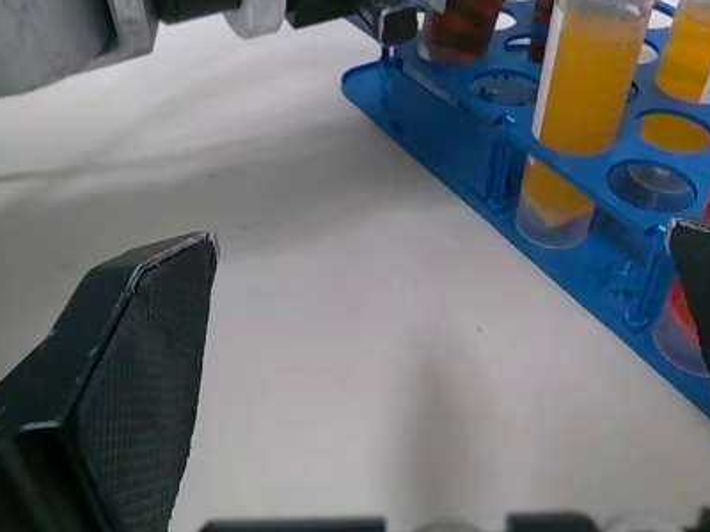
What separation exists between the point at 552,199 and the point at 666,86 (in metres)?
0.066

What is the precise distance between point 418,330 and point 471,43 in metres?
0.115

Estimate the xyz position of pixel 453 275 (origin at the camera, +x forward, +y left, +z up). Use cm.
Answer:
(24.5, -3.5, -0.3)

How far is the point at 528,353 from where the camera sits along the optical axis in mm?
219

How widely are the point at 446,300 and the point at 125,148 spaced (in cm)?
15.5

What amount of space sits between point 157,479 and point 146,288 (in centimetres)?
2.1

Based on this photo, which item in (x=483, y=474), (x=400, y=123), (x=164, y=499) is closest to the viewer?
(x=164, y=499)

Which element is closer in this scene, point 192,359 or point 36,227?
point 192,359

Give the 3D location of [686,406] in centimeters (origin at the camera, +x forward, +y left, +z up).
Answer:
(20.5, -9.8, -4.2)

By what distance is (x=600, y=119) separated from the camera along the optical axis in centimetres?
21.6

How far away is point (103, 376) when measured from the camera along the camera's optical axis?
6.7cm

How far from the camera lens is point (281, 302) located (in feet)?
0.771

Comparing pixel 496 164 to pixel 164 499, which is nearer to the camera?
pixel 164 499

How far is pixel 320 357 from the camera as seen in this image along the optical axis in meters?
0.218

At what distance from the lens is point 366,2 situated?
184 mm

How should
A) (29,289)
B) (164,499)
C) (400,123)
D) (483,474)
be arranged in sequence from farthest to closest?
(400,123)
(29,289)
(483,474)
(164,499)

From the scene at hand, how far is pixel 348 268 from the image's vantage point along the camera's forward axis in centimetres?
24.7

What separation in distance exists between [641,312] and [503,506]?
7.6 cm

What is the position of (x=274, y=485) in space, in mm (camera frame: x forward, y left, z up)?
(187, 21, -58)

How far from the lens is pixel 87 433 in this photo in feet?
0.210

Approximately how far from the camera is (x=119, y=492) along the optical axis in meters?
0.069

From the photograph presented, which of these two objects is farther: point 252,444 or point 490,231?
point 490,231

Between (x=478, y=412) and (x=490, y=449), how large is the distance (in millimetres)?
13
